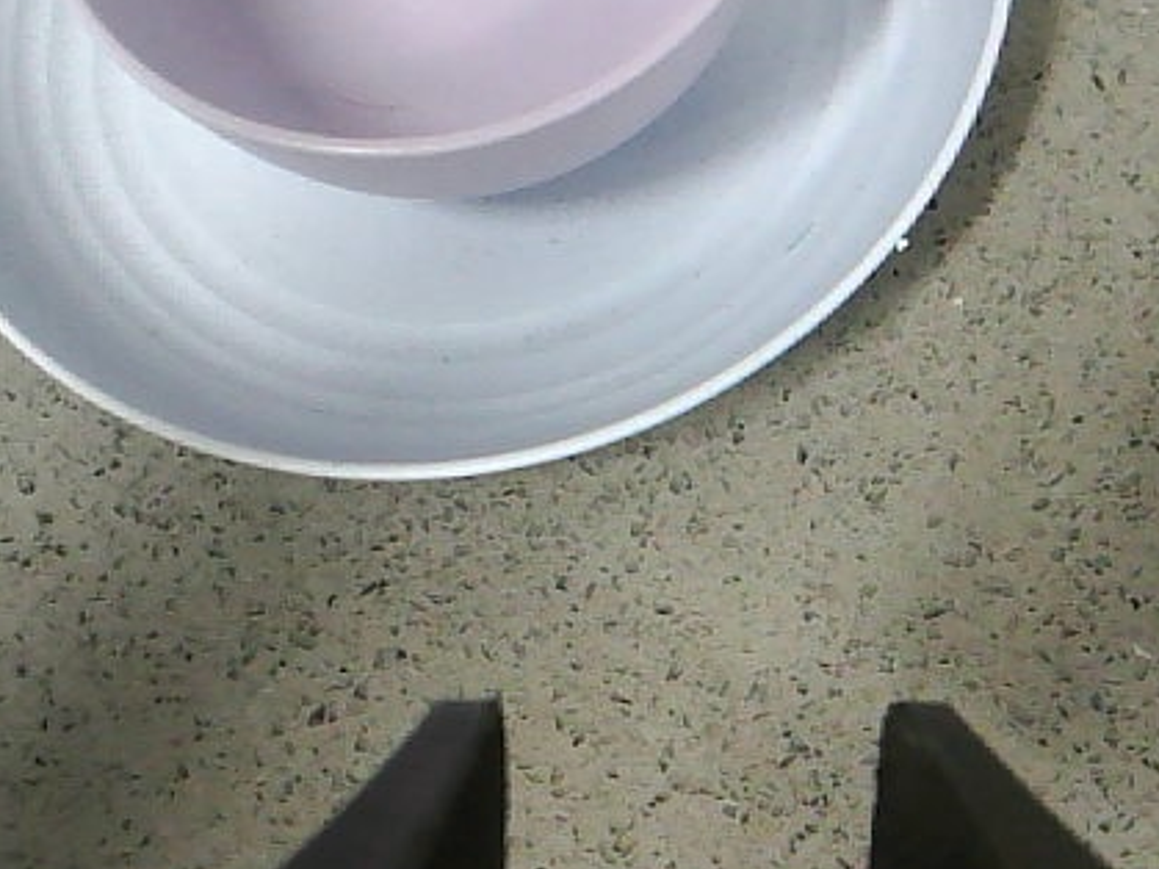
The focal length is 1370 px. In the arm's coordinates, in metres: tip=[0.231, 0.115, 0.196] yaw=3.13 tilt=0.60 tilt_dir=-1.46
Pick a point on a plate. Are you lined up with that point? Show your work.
Plate: at (266, 316)
Where the gripper would land if lowered vertically: (746, 802)
Error right in the picture: about -0.093 m
Error up in the picture: about 0.089 m
Picture right, in the arm's axes = (cos(yaw), sin(yaw)) = (cos(3.13), sin(3.13)) = (-1.000, 0.012)
Picture up, in the arm's axes = (-sin(yaw), cos(yaw)) = (-0.012, -1.000)
Move = error right * picture right + error up * picture up = -0.093 * (-1.000, 0.012) + 0.089 * (-0.012, -1.000) = (0.092, -0.090) m
Goal = tip + move = (0.231, 0.115) + (0.092, -0.090) = (0.323, 0.025) m
Length of the move = sqrt(0.092^2 + (-0.090)^2) = 0.129 m
Lined up (within 0.02 m)? 0.129 >= 0.02, so no
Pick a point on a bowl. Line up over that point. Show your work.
Bowl: at (402, 17)
Where the gripper would land if lowered vertically: (746, 802)
Error right in the picture: about -0.072 m
Error up in the picture: about 0.156 m
Picture right, in the arm's axes = (cos(yaw), sin(yaw)) = (cos(3.13), sin(3.13)) = (-1.000, 0.012)
Picture up, in the arm's axes = (-sin(yaw), cos(yaw)) = (-0.012, -1.000)
Move = error right * picture right + error up * picture up = -0.072 * (-1.000, 0.012) + 0.156 * (-0.012, -1.000) = (0.070, -0.157) m
Goal = tip + move = (0.231, 0.115) + (0.070, -0.157) = (0.301, -0.042) m
Length of the move = sqrt(0.070^2 + (-0.157)^2) = 0.172 m
Lined up already (within 0.02 m)? 0.172 >= 0.02, so no
